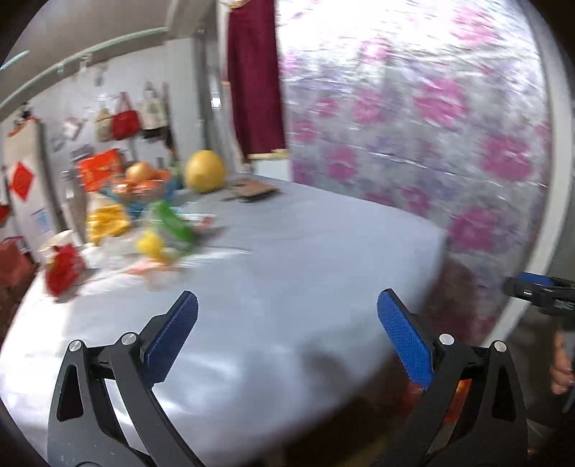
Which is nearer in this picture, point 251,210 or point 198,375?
point 198,375

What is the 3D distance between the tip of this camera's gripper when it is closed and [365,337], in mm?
89

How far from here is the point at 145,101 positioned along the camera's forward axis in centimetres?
170.1

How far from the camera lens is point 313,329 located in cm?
17.6

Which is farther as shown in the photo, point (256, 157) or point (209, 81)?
point (209, 81)

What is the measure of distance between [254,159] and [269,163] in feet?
0.502

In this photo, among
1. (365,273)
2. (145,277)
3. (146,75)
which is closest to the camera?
(365,273)

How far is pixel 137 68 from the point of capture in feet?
4.945

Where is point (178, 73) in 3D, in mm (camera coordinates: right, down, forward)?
(-1181, -1696, 1720)

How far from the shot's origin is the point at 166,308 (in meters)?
0.210

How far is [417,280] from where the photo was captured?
20.0cm

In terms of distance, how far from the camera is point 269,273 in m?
0.256

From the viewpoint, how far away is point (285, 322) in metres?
0.186

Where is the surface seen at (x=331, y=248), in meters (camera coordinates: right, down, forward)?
(0.057, 0.023, 0.284)

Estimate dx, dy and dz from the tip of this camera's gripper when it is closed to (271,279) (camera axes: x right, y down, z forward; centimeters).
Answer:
(-1.9, 2.0, 11.3)

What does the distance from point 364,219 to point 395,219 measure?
5.2cm

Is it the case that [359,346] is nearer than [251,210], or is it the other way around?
[359,346]

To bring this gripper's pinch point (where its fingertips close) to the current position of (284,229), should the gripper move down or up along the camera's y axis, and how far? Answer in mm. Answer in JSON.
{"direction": "up", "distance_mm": 37}

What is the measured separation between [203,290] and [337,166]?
543 mm

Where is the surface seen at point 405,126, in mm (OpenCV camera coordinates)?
(266, -237, 412)

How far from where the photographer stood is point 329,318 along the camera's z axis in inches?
7.23

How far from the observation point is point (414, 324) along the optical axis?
7.5 centimetres

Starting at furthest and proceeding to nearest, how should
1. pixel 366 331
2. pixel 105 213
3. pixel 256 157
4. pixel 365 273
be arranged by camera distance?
pixel 256 157, pixel 105 213, pixel 365 273, pixel 366 331

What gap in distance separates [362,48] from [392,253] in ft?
1.705

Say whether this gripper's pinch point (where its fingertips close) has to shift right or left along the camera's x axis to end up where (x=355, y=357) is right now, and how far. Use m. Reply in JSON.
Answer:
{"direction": "right", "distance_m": 0.053}

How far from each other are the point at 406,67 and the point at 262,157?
85.0cm

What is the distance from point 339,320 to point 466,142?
407 mm
